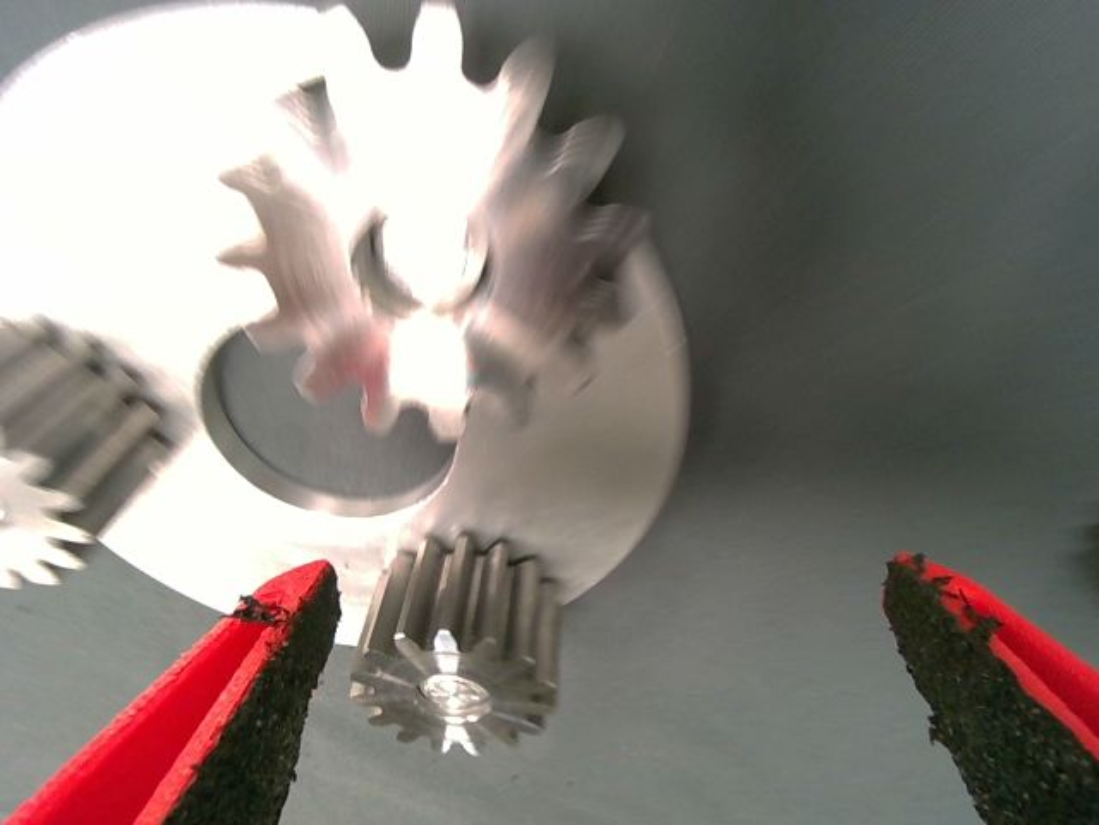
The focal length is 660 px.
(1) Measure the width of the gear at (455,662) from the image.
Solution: 3.9 cm
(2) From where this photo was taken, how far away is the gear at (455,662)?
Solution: 12.7 cm
